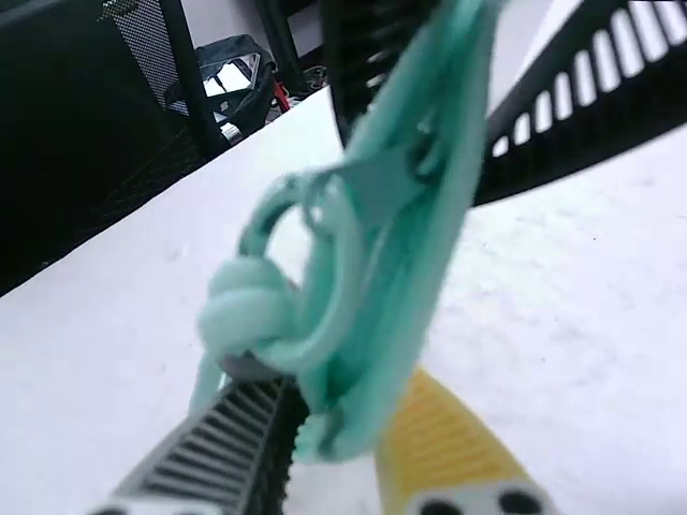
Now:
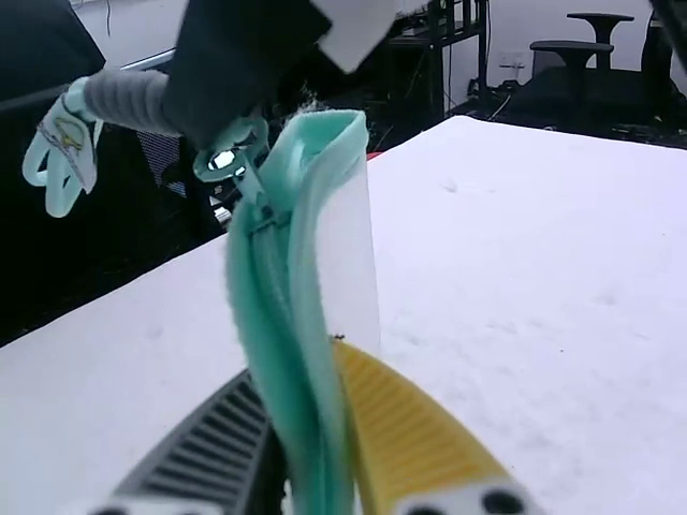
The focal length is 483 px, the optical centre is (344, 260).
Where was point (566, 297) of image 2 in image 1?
[615, 203]
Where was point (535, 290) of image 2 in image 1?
[580, 197]
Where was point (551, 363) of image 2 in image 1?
[599, 273]
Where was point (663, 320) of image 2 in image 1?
out of view
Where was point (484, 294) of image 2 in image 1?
[525, 206]
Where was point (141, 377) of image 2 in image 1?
[180, 311]
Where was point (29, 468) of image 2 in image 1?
[83, 403]
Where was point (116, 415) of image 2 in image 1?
[160, 349]
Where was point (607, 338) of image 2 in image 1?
[661, 243]
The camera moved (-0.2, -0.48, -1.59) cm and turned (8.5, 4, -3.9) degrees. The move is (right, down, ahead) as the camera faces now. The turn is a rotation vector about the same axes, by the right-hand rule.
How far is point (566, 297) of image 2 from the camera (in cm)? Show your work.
Match in image 1: (615, 203)
Lens distortion: small
With the camera's turn undone = (615, 203) rotated by (-8.5, -4, 3.9) degrees = (572, 292)
Parallax in x = 572 - 566 = 6 px, too small to triangulate
Depth by eye ≈ 41.8 cm
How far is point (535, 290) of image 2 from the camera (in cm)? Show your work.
Match in image 1: (580, 197)
Lens distortion: small
With the camera's turn undone = (580, 197) rotated by (-8.5, -4, 3.9) degrees = (539, 284)
Parallax in y = 284 - 290 = -6 px, too small to triangulate
Depth by eye ≈ 43.3 cm
